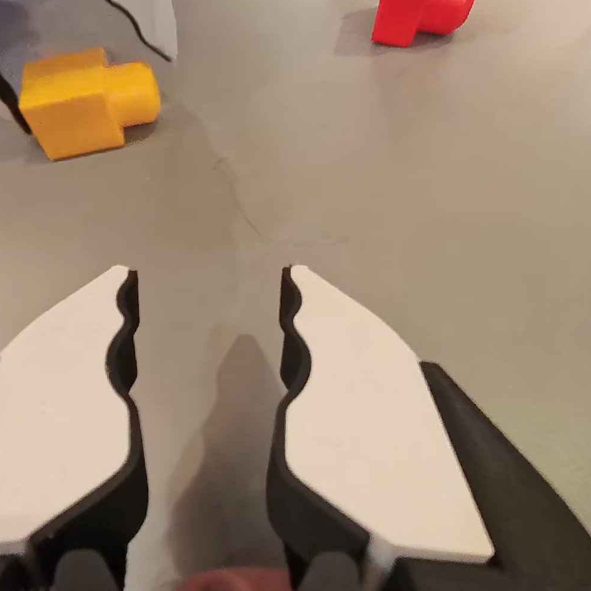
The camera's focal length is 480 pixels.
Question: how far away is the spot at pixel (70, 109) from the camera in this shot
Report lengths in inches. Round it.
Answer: Around 8 in

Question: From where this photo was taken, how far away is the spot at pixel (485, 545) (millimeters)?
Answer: Around 67 mm

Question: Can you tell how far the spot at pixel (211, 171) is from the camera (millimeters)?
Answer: Around 215 mm

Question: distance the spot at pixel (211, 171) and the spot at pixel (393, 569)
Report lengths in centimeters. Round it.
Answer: Around 18 cm

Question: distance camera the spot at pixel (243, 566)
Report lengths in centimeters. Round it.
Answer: Around 14 cm

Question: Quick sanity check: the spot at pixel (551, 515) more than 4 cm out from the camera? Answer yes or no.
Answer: Yes

